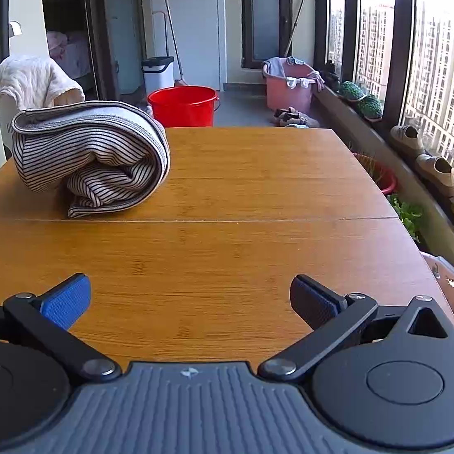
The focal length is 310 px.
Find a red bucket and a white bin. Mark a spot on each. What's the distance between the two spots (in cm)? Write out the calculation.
Red bucket: pixel (185, 106), depth ≈ 131.5 cm
White bin: pixel (157, 68), depth ≈ 202.3 cm
Offset across the image ≈ 56.4 cm
Depth offset = 202.3 − 131.5 = 70.8 cm
Total distance = √(offset across the image² + depth offset²) = √(56.4² + 70.8²) = 90.5 cm
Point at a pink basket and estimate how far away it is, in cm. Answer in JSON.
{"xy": [280, 96], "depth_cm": 199.5}
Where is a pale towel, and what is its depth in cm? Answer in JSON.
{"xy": [33, 82], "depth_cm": 53.6}
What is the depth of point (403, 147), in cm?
105.0
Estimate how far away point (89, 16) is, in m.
1.488
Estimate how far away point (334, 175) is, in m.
0.389
